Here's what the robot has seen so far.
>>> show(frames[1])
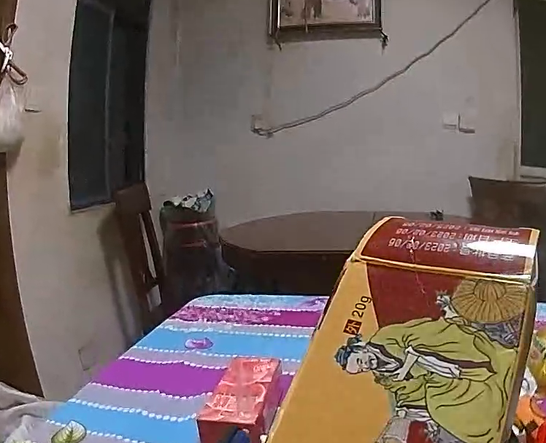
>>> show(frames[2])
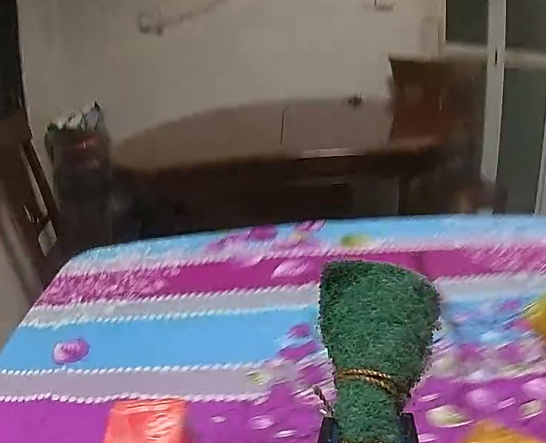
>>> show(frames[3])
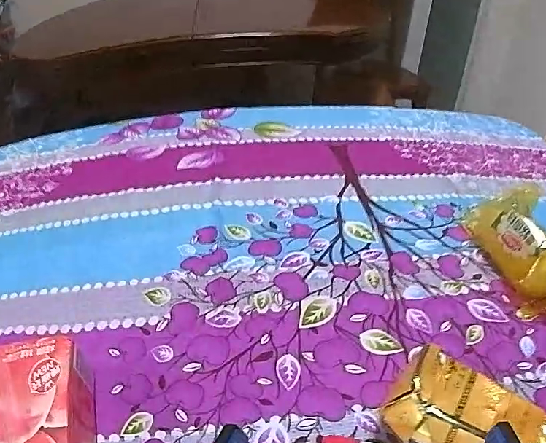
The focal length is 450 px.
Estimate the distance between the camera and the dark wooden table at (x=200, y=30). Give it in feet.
Roughly 2.9 ft.

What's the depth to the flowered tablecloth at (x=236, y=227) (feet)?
Roughly 1.2 ft.

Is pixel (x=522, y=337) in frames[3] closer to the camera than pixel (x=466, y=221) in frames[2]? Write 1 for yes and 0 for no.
1

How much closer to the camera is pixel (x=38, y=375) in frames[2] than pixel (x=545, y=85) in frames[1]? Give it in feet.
5.5 ft.

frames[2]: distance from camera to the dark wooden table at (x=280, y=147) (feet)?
Roughly 3.5 ft.

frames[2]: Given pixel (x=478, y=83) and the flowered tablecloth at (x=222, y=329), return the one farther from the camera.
Pixel (x=478, y=83).

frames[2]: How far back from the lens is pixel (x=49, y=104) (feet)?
Roughly 6.7 ft.

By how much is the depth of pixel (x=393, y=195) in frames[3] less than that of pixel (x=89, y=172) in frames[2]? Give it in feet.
5.0 ft.

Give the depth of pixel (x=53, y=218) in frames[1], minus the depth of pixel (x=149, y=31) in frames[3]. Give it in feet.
2.0 ft.

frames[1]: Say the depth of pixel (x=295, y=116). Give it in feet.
Roughly 7.7 ft.

